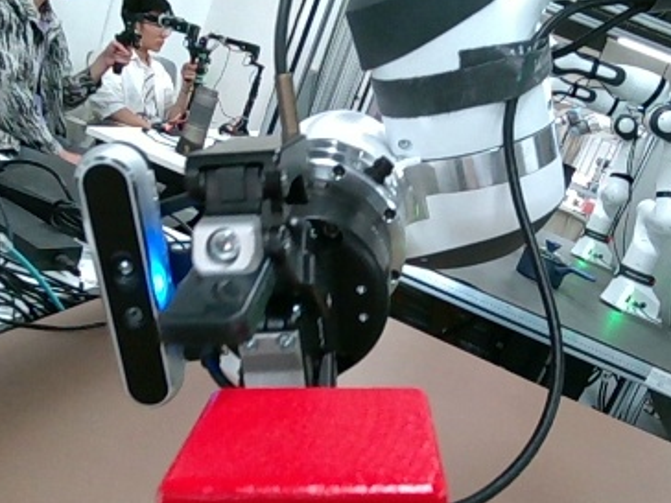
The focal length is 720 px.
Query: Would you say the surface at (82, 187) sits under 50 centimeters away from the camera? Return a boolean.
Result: true
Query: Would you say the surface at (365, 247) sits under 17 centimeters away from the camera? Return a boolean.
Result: false
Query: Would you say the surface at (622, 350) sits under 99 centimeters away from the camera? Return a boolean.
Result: false
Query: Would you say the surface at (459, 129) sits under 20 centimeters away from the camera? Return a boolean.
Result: false
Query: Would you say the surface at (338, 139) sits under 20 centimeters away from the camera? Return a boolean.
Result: false
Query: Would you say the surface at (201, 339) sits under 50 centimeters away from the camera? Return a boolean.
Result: true
